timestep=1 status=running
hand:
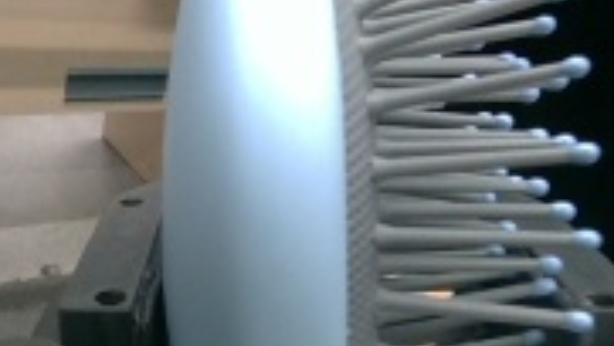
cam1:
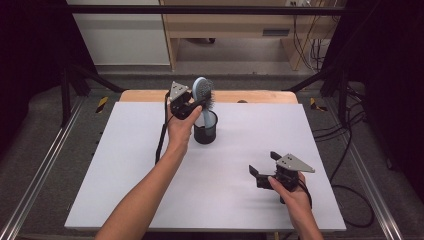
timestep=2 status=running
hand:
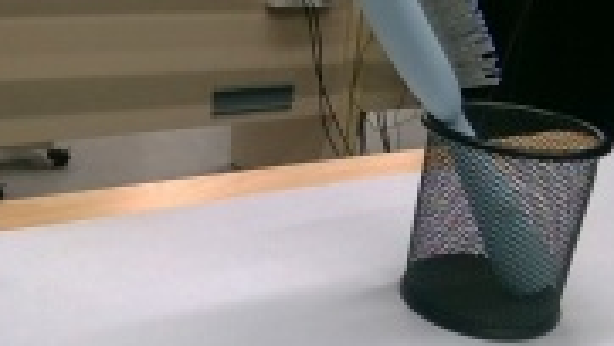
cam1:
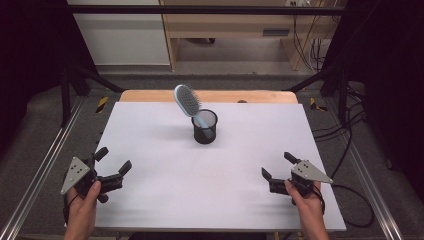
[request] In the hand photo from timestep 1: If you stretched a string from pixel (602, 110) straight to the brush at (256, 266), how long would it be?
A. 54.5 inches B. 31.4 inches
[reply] A
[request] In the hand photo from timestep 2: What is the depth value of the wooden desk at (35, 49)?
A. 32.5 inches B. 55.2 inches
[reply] B
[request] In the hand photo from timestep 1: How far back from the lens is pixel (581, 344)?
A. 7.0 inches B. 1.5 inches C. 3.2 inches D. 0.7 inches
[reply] C
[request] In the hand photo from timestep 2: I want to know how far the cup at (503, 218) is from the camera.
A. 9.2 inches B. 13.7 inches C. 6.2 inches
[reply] B
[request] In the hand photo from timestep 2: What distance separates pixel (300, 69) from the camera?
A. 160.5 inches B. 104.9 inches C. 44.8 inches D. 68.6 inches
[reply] D
